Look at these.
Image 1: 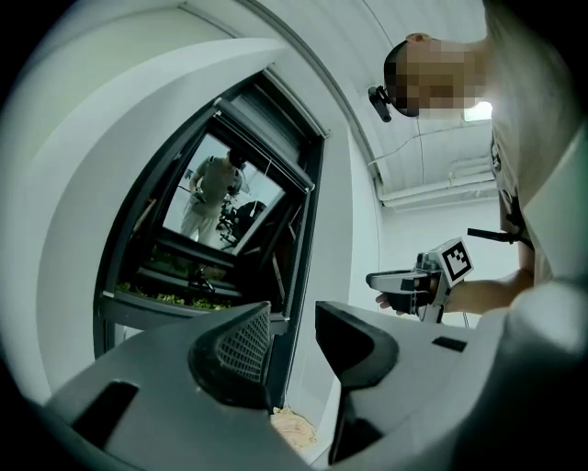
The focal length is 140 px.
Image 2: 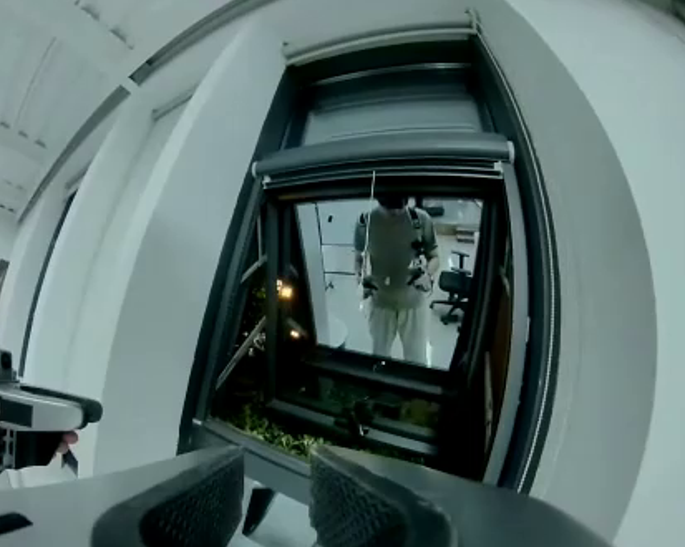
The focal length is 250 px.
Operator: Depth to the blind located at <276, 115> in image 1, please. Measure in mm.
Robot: Roughly 1041 millimeters.
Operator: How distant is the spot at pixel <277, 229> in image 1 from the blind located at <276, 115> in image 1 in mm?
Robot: Around 1070 millimeters.
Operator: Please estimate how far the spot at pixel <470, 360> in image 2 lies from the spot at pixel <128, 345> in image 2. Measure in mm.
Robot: Estimated: 886 millimeters.
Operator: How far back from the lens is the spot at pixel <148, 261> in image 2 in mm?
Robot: Around 439 millimeters.
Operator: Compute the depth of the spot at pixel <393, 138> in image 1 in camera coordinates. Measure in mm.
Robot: Estimated at 1214 millimeters.
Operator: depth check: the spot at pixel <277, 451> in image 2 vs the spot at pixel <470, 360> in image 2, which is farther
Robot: The spot at pixel <470, 360> in image 2 is the more distant one.
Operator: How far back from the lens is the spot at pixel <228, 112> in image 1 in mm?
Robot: The camera is 488 millimeters from the spot at pixel <228, 112> in image 1.
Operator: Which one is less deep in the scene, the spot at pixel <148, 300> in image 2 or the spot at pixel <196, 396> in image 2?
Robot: The spot at pixel <148, 300> in image 2, by the look of it.
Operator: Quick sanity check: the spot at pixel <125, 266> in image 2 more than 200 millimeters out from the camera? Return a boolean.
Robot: True
